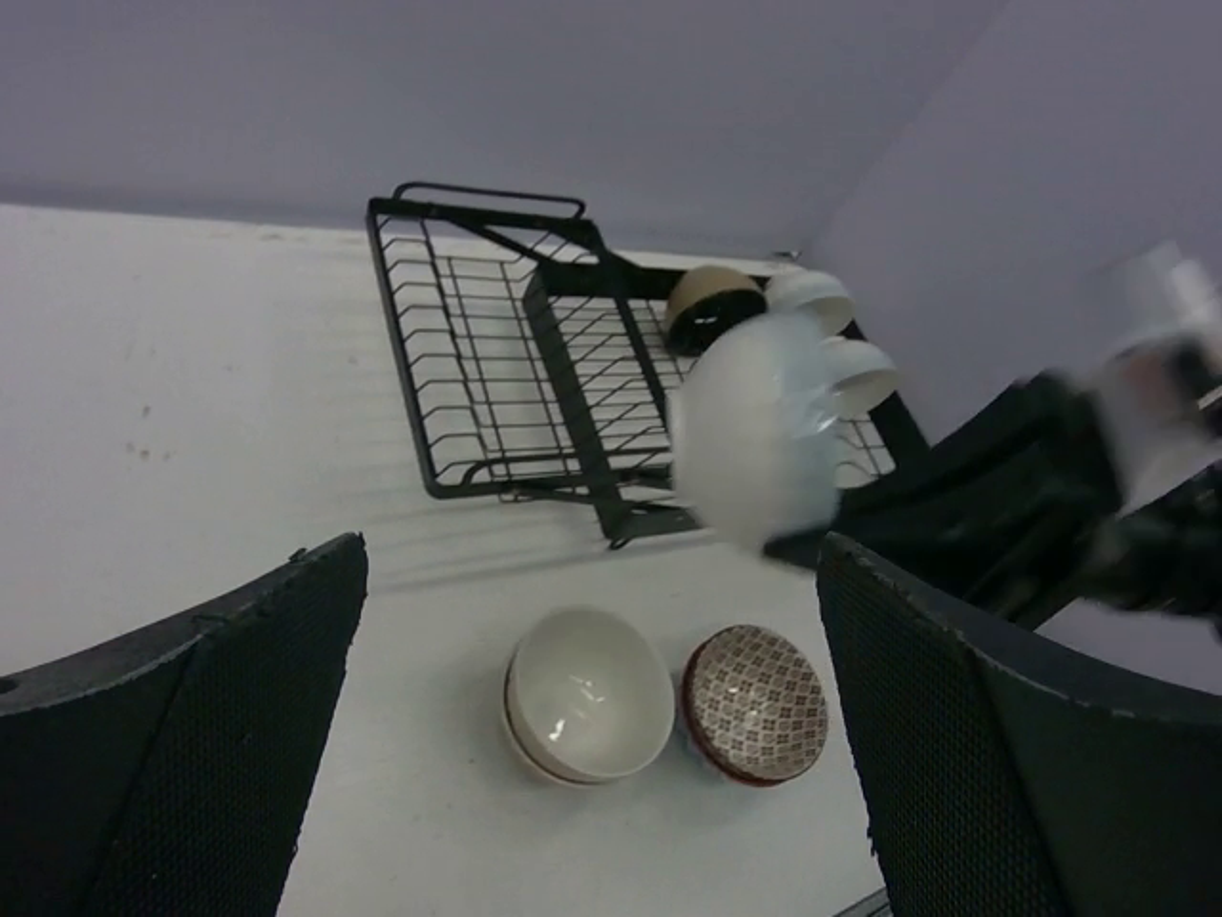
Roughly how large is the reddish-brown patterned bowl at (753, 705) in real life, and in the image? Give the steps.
Real size ≈ 11.7 cm
Edges: (723, 630), (784, 783)
Size in pixels = sqrt((784 - 723)^2 + (783 - 630)^2) = 165 px
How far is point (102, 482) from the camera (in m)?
0.511
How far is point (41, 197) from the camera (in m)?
0.613
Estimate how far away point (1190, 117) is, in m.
0.692
